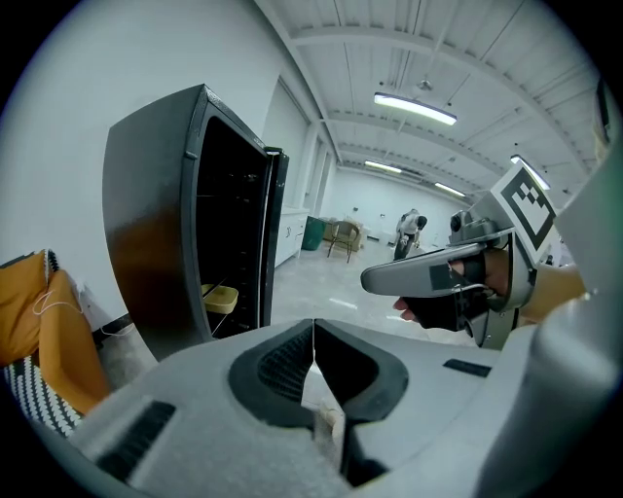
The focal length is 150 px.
<question>From the camera, how far is the point at (x=332, y=285)? Tell me briefly.</question>
<answer>5.7 ft or so.</answer>
<question>How far away does the point at (x=312, y=167) sit from the point where this was shot? Tell me briefly.</question>
<answer>Its depth is about 11.7 ft.</answer>
<question>What is the distance between the camera and the point at (x=350, y=161)? Tell me briefly.</question>
<answer>Maybe 14.9 ft.</answer>
<question>Measure the point at (x=297, y=134) to the point at (x=312, y=167), straight line. Tell me briefly.</question>
<answer>The distance is about 4.3 ft.</answer>
<question>Tell me how far into the scene the point at (x=393, y=195) sits, measured from the camera. Tell me briefly.</question>
<answer>About 14.6 ft.</answer>
<question>4 ft: is the point at (x=274, y=210) farther than that from the camera?</question>
<answer>no</answer>
<question>Guess how far the point at (x=382, y=207) is from the lens. Tell me briefly.</question>
<answer>The depth is 15.3 ft.</answer>
<question>Let me know the depth of the point at (x=297, y=134). Tell me briefly.</question>
<answer>It's about 7.5 ft away.</answer>
